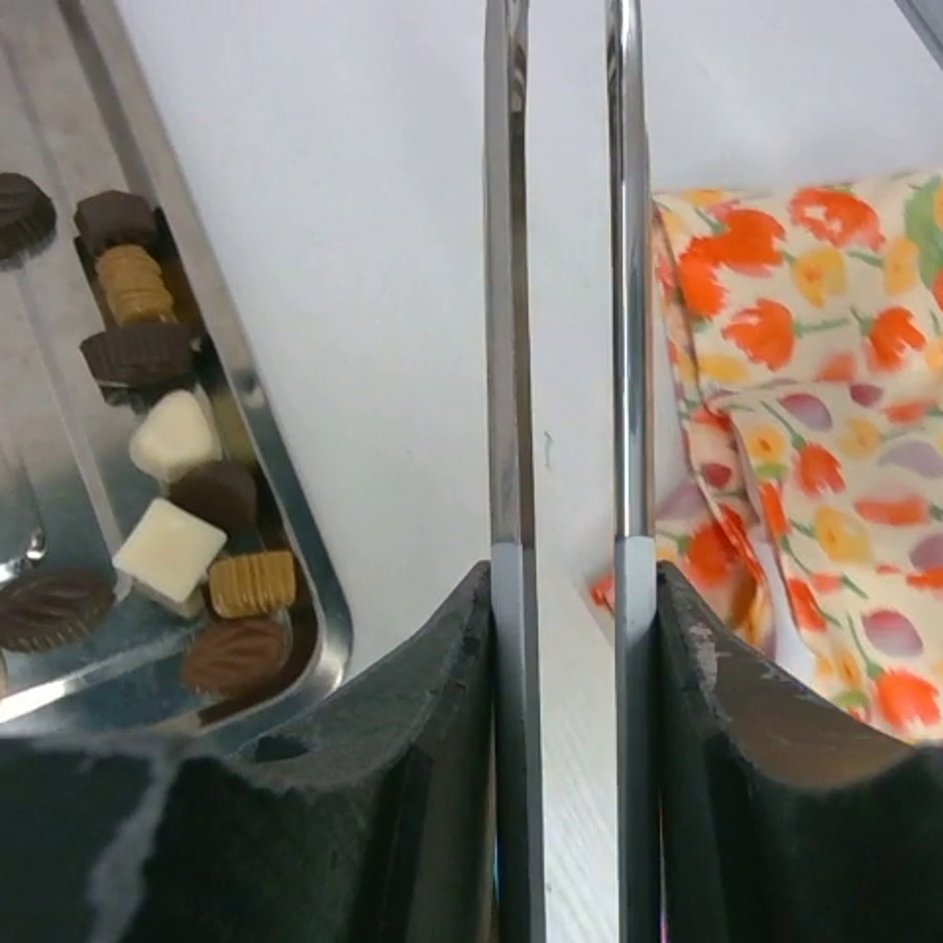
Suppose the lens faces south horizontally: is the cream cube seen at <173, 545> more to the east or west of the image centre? east
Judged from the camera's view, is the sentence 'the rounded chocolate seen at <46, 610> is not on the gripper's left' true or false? false
